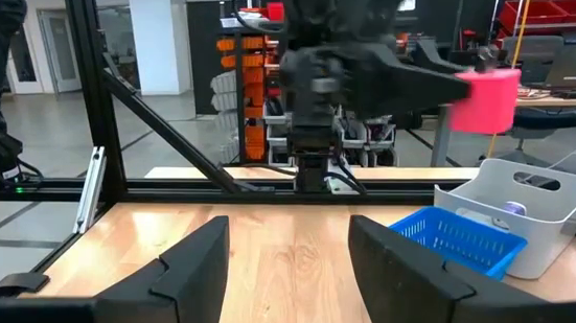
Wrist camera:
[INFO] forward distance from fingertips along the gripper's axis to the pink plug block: 12.7 centimetres
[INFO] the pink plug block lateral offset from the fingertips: 14.1 centimetres right
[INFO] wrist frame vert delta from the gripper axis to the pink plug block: 1.3 centimetres up
